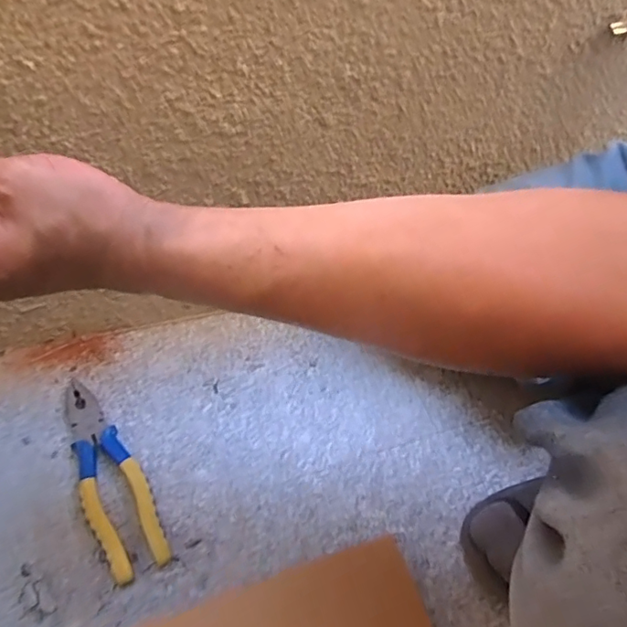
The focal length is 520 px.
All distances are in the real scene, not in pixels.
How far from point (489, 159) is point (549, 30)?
0.421 feet

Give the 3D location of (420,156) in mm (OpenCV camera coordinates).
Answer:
(100, -146, 483)

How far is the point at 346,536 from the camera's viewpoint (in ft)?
1.521

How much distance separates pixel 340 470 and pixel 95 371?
0.268 metres

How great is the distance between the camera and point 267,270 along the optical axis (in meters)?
0.247

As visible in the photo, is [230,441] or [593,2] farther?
[230,441]

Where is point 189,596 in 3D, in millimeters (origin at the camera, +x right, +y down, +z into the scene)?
(-102, 233, 427)

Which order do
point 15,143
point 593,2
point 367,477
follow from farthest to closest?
point 367,477
point 593,2
point 15,143

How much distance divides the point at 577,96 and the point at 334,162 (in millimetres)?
235

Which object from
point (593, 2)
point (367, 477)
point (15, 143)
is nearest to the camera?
point (15, 143)

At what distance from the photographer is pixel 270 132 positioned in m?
0.407

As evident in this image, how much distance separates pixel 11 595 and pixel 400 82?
1.687ft

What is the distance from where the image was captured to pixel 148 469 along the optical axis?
482mm

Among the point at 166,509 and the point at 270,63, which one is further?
the point at 166,509

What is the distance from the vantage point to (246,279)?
24.9 cm

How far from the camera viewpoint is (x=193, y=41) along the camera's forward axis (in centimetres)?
33.3

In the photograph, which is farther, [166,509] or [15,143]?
[166,509]

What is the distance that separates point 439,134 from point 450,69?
0.063 m

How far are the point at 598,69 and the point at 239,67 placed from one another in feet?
1.055

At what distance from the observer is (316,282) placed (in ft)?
0.794

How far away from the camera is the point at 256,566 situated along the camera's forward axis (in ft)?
1.455

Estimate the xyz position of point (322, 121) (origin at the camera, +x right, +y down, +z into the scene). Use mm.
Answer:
(7, -153, 414)

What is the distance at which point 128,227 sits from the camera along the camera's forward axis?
250 millimetres
